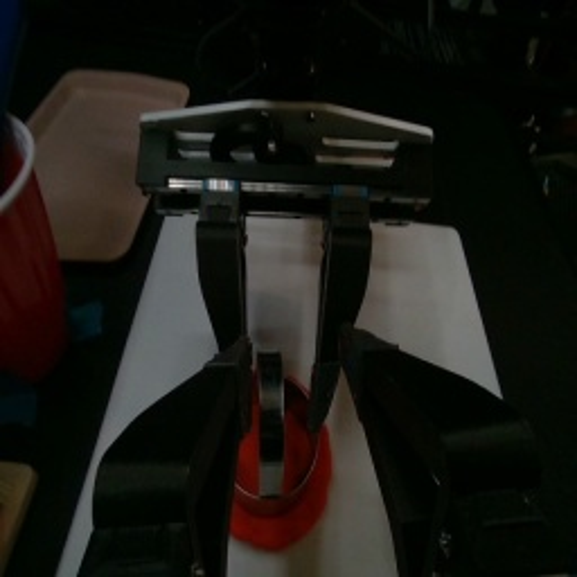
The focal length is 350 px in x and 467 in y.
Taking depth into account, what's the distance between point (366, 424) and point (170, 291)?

0.251 m

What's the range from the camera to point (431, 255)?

0.373 m

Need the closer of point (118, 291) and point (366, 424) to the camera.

point (366, 424)

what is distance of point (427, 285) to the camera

0.349 m

